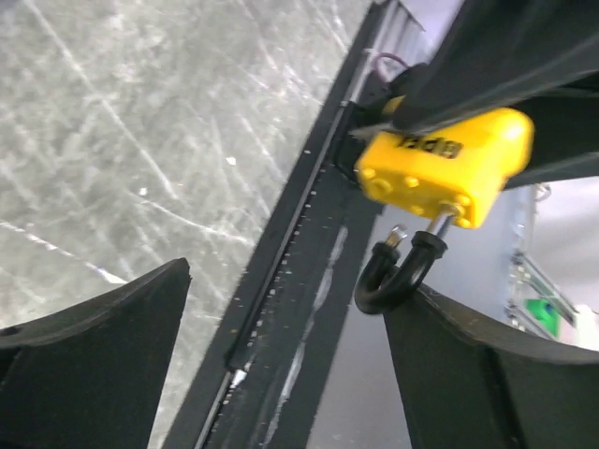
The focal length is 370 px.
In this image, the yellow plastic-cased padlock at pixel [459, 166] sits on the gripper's right.
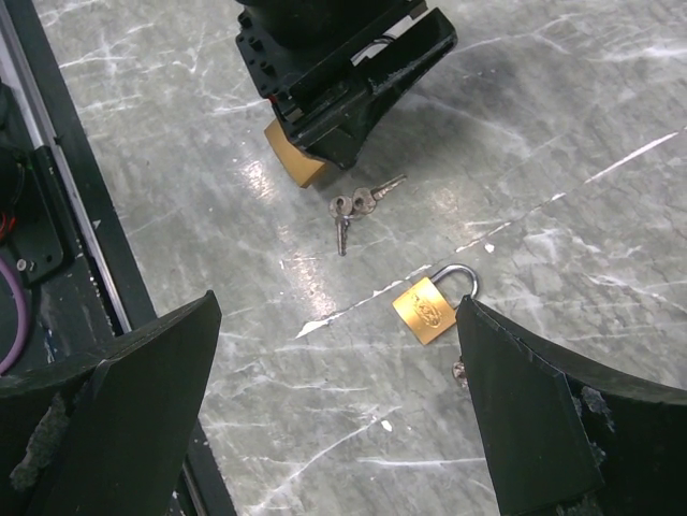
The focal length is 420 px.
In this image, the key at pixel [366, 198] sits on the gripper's right.
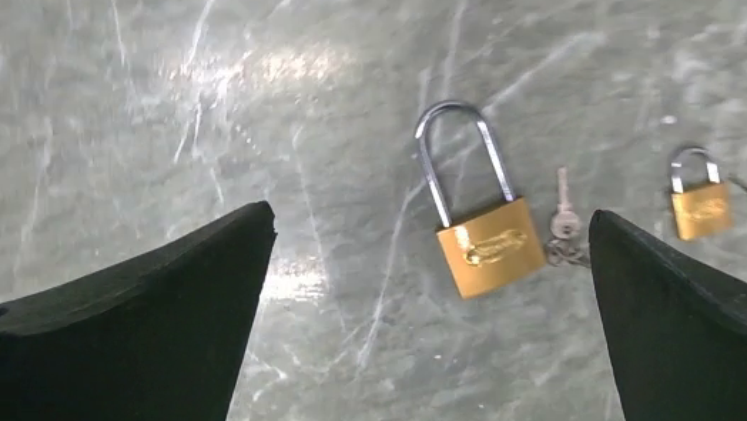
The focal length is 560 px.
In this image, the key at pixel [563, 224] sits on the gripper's right.
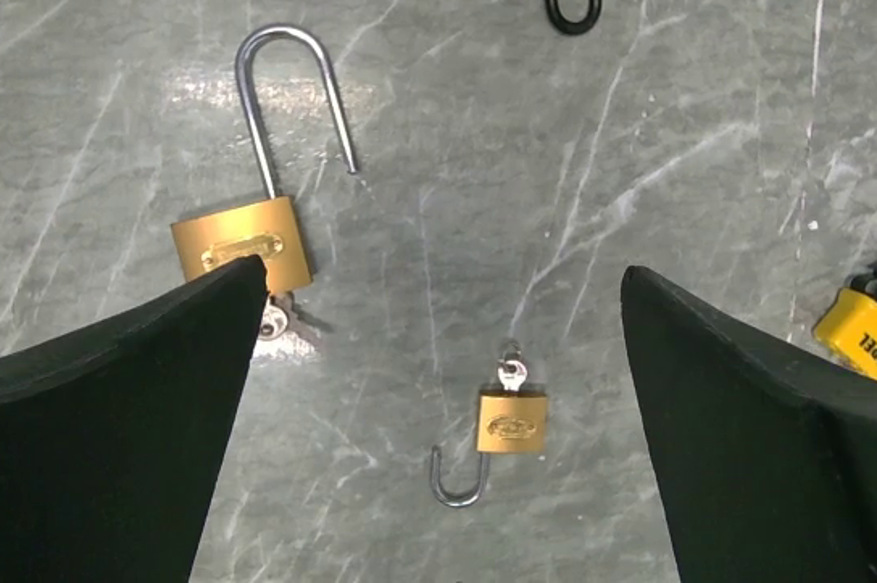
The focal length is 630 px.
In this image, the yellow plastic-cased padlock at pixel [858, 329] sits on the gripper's right.
